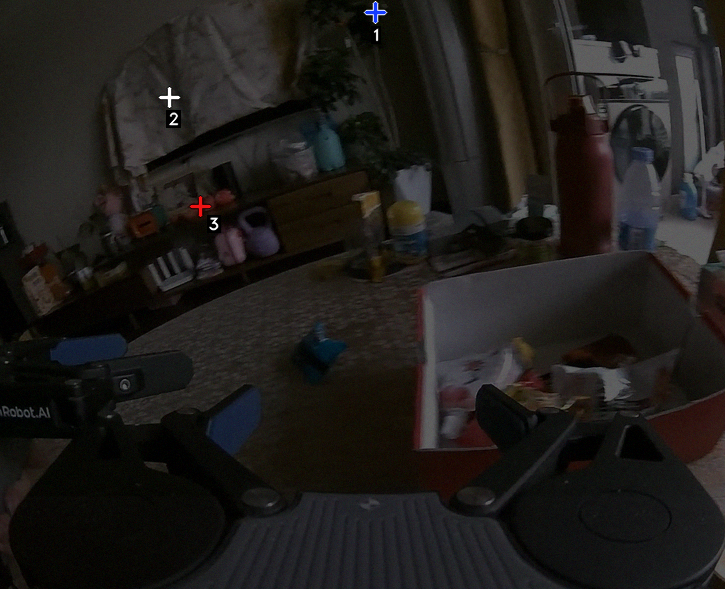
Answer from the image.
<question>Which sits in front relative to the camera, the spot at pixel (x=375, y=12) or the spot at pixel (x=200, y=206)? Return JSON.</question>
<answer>{"value": "spot at pixel (x=375, y=12)"}</answer>
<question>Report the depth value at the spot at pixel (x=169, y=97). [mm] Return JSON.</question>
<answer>{"value_mm": 1589}</answer>
